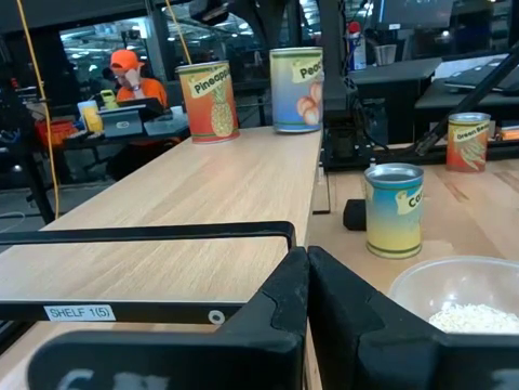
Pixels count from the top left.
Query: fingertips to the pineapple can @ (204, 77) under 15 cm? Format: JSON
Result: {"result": false}
